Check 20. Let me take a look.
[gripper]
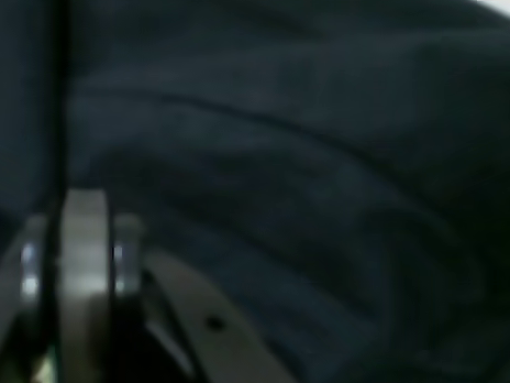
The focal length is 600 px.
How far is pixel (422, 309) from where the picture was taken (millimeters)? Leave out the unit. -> 195
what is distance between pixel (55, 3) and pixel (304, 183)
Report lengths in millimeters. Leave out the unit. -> 93
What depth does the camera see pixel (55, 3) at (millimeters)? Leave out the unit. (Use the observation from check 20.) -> 182
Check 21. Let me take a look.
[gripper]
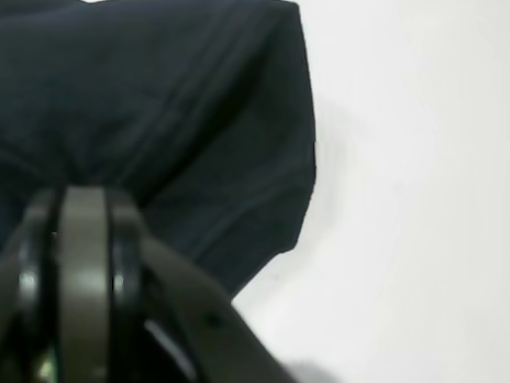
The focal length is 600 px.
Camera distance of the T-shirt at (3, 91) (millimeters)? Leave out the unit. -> 170
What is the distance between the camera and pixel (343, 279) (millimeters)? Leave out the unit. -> 225
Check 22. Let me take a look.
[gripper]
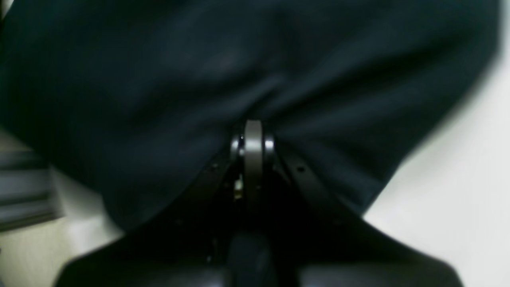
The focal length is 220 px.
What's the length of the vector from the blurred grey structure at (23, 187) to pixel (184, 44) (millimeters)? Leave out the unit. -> 181
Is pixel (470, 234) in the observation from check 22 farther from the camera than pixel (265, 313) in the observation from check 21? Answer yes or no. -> No
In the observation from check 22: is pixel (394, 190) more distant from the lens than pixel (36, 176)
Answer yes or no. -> No
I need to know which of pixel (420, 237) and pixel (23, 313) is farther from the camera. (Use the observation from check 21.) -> pixel (420, 237)
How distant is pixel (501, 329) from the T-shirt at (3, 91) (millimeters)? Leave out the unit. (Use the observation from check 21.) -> 185
